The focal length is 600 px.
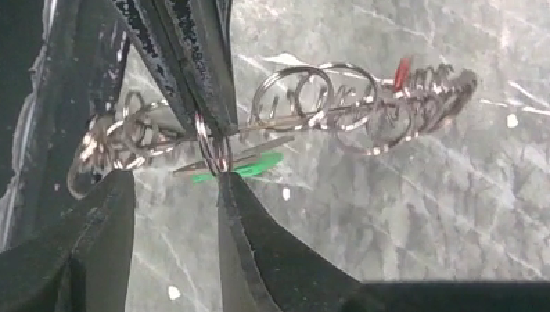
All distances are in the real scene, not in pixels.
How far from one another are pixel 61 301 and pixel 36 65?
1.310ft

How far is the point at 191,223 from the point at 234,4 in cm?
15.4

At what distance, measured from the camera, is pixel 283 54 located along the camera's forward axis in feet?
1.315

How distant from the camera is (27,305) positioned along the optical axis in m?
0.065

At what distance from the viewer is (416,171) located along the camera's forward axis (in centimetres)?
38.7

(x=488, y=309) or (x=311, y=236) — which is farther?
(x=311, y=236)

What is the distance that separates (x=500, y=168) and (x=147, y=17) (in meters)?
0.299

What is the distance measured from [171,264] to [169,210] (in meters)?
0.038

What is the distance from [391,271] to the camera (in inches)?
15.43

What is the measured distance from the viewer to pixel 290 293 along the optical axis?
3.05 inches

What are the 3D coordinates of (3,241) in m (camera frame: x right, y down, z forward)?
(-0.209, 0.066, 0.444)

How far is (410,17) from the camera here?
0.384m

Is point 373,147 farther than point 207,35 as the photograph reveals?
Yes

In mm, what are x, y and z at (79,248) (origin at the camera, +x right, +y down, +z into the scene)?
(-30, 14, 90)

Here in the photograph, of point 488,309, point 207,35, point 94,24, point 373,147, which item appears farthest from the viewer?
point 94,24

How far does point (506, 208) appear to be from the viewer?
377mm

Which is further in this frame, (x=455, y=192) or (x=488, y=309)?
(x=455, y=192)

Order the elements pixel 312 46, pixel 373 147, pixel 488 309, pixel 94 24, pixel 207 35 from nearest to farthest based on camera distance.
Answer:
pixel 488 309
pixel 207 35
pixel 373 147
pixel 312 46
pixel 94 24

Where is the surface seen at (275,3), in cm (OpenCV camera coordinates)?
(-0.1, -10.2, 40.0)

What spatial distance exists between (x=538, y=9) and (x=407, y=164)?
118mm

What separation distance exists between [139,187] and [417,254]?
0.625 ft

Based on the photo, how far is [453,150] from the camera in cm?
38.2

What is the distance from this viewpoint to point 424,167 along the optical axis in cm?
38.6
